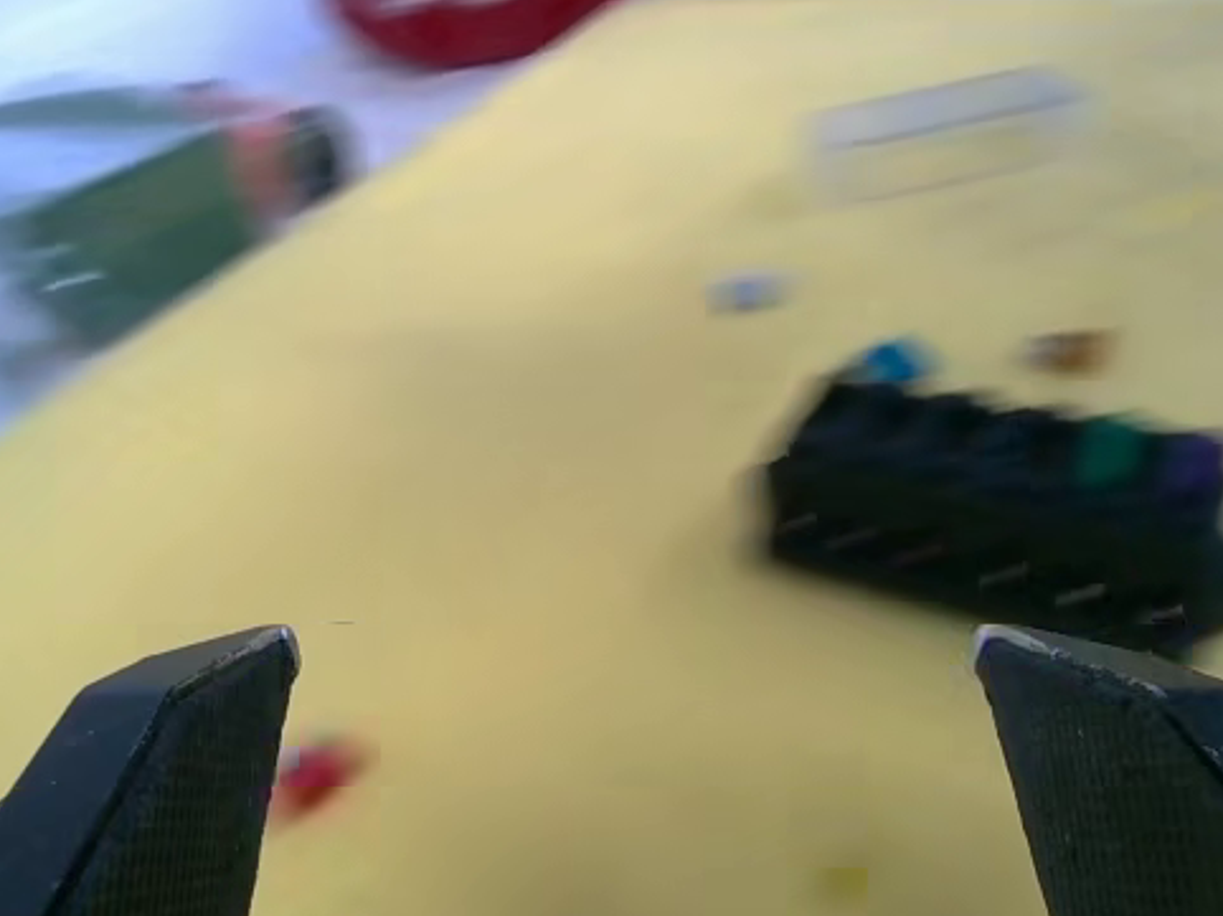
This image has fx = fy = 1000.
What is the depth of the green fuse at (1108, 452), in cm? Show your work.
Real span ≈ 1.3 cm
Endpoints: (1077, 452), (1145, 452)
Apparent span = 1145 - 1077 = 68 px
Depth = focal length · real span / apparent span = 1000 · 1.3 / 68 = 19.1 cm
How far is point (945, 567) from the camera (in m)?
0.214
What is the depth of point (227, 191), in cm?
47.8
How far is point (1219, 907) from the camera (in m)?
0.066
